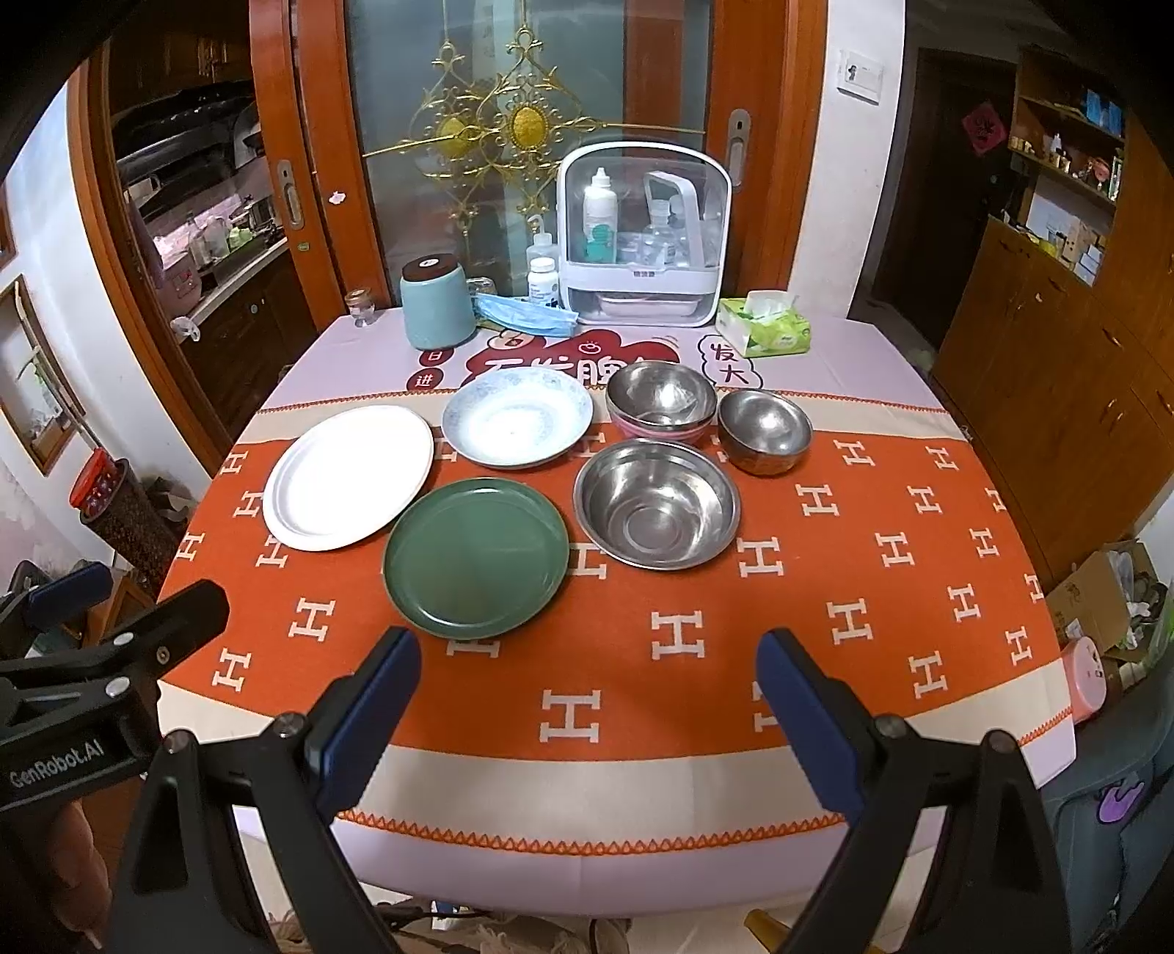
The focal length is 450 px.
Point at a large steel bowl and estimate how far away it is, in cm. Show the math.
Pixel: (656, 503)
Edge pixels: (573, 491), (740, 520)
Apparent size = √((740 - 573)² + (520 - 491)²) = 169 px
Physical size ≈ 15.3 cm
Depth = focal length × physical size / apparent size = 450 × 15.3 / 169 = 40.7 cm
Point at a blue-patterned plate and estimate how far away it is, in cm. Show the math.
Pixel: (517, 416)
Edge pixels: (441, 426), (593, 411)
Apparent size = √((593 - 441)² + (426 - 411)²) = 153 px
Physical size ≈ 18.0 cm
Depth = focal length × physical size / apparent size = 450 × 18.0 / 153 = 52.9 cm
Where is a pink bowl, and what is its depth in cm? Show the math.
Pixel: (660, 400)
Edge pixels: (605, 394), (716, 405)
Apparent size = √((716 - 605)² + (405 - 394)²) = 112 px
Physical size ≈ 12.1 cm
Depth = focal length × physical size / apparent size = 450 × 12.1 / 112 = 48.6 cm
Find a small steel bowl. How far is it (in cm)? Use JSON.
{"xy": [765, 430], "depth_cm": 48.1}
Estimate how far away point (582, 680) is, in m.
0.343
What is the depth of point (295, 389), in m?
0.612
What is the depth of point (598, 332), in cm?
67.8
